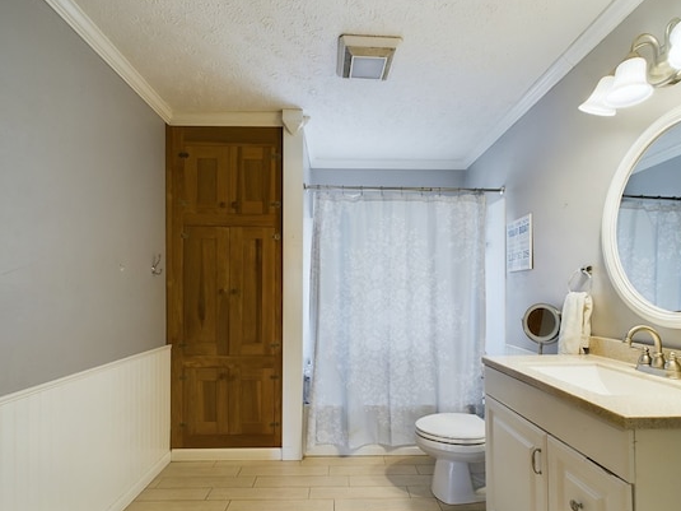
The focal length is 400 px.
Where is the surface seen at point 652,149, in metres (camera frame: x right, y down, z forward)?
(1.18, -0.40, 1.52)

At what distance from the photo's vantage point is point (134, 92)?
2.32 metres

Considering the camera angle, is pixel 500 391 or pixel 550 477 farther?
pixel 500 391

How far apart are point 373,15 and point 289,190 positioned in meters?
1.29

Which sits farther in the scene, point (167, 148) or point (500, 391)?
point (167, 148)

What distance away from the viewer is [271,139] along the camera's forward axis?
2.82 m

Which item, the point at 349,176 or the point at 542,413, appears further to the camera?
the point at 349,176

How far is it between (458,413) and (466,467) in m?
0.42

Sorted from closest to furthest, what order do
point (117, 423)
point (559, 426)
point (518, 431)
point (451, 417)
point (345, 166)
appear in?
point (559, 426) → point (518, 431) → point (117, 423) → point (451, 417) → point (345, 166)

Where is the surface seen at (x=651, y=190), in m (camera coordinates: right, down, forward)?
(1.18, -0.25, 1.52)

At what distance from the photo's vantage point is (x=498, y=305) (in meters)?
3.03

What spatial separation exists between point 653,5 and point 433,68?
94 centimetres

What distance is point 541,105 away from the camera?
2328 millimetres

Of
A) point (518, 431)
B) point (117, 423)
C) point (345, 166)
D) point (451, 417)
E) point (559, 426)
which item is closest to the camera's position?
point (559, 426)

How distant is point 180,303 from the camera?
9.03 ft

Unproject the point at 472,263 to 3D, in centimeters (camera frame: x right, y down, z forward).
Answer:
(94, 6, 286)

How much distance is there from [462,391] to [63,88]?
282cm

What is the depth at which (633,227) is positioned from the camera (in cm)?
159

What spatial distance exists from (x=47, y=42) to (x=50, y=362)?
1.26 meters

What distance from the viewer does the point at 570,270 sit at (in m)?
1.98

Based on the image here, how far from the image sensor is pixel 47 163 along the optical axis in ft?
5.23

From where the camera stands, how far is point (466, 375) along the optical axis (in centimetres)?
281

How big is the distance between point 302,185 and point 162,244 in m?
1.01
